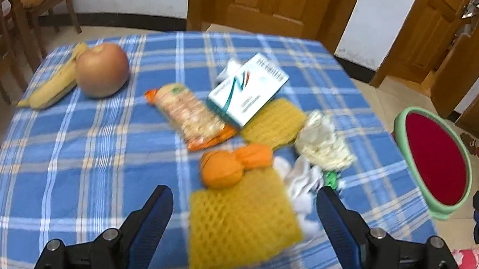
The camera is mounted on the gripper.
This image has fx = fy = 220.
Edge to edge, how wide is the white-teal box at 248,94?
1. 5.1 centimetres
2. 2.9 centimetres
1
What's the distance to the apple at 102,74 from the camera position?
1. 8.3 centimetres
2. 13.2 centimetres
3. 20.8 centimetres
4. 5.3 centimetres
3
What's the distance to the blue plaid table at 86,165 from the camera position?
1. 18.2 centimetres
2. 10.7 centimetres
1
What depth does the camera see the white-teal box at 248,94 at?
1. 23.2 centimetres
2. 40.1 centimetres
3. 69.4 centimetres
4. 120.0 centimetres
1
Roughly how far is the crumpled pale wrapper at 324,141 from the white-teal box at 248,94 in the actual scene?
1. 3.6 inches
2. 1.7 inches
1
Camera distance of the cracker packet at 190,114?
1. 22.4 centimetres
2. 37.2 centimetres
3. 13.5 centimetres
1
